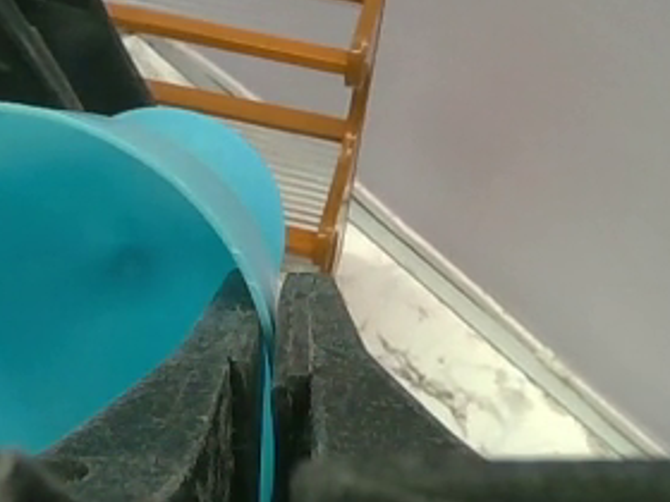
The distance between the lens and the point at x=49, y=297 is 7.5 inches.
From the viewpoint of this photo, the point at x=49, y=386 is 7.6 inches away.
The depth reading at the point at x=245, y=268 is 5.2 inches.
